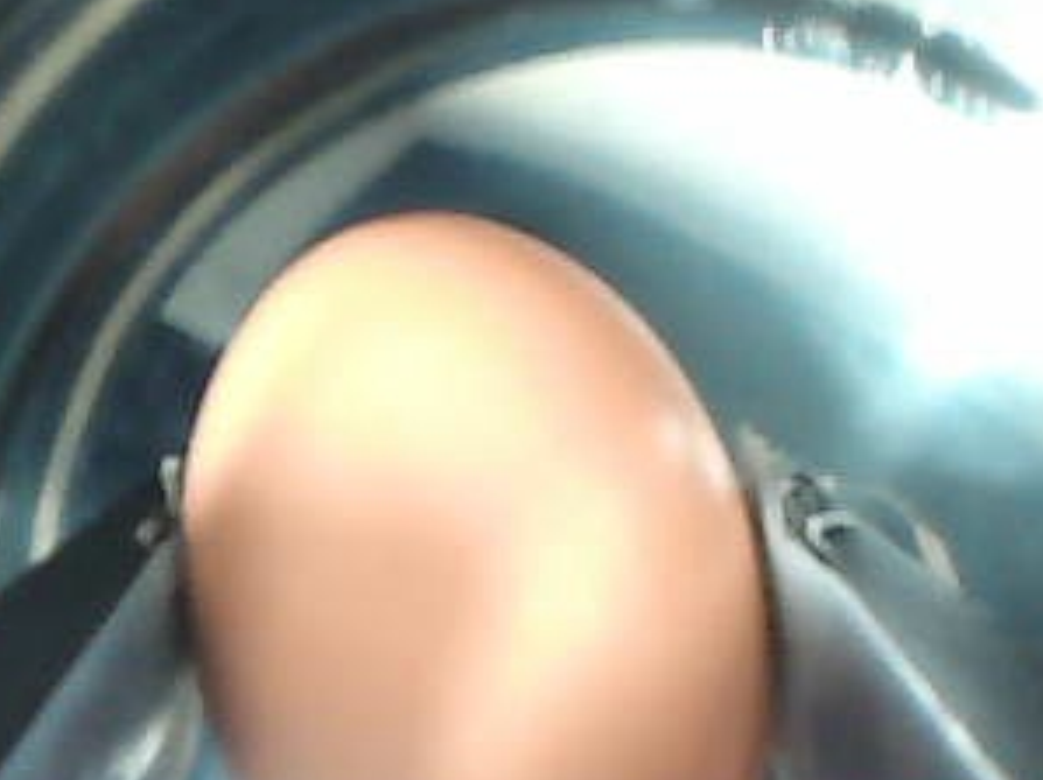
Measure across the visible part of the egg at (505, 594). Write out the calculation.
Actual span: about 4.8 cm
Edge pixels: (190, 594), (768, 594)
Span in pixels = 768 - 190 = 578 px
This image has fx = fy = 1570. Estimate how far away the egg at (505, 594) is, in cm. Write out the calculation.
Distance = focal length * actual span / span in pixels = 1570 * 4.8 / 578 = 13.0 cm
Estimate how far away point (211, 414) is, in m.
0.138
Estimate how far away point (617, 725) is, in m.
0.117
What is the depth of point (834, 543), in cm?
12.6
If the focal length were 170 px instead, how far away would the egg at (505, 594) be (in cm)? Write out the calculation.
Distance = focal length * actual span / span in pixels = 170 * 4.8 / 578 = 1.4 cm
